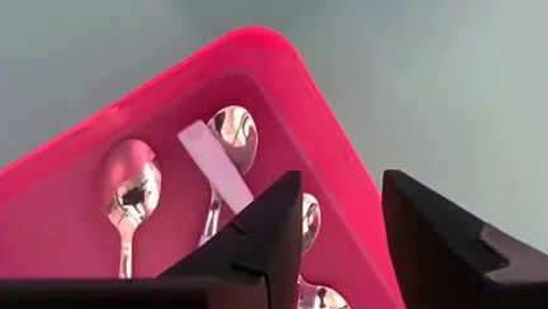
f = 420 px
Where does the shallow pink plastic bin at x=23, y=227 lie vertically with respect to the gripper's line of approach, according to the wrist camera, in centimeters?
=> 5.8 down
Forward gap along the tool axis between gripper tips and the shallow pink plastic bin, in centimeters?
=> 7.3
Is 29 cm more than the distance from the fingertips to the pale-handled spoon at x=231, y=123? (yes/no)
=> yes
In this wrist-cam shot, is the shallow pink plastic bin right of the fingers? (yes/no)
=> no
